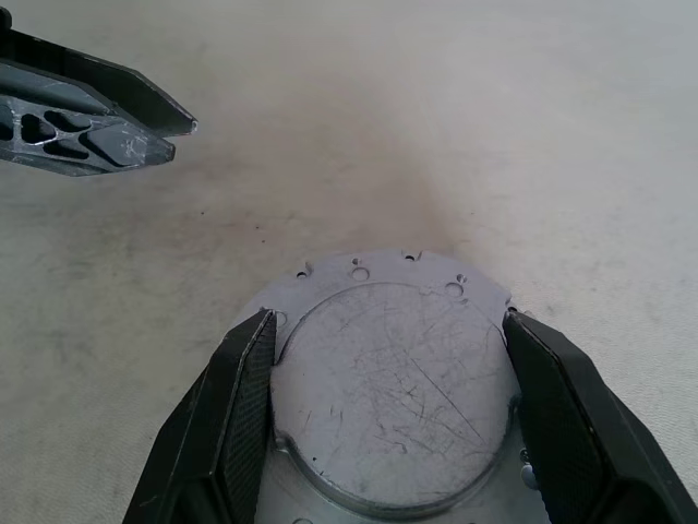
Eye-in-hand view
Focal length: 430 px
Query: what is distance of the motor housing seen at (394, 382) to the camera
Result: 0.092 m.
Query: distance from camera to the point at (610, 441)?
Result: 0.063 m.
Query: What's the z-distance of the point at (609, 435) from the camera?
Result: 0.064 m.
Query: Distance of the point at (158, 356) from the lens?
Result: 0.115 m.
Query: How far off is the point at (279, 138) from whoever took this picture?
Result: 0.172 m.
Query: The point at (358, 302) is how far from the camera?
Result: 0.106 m.
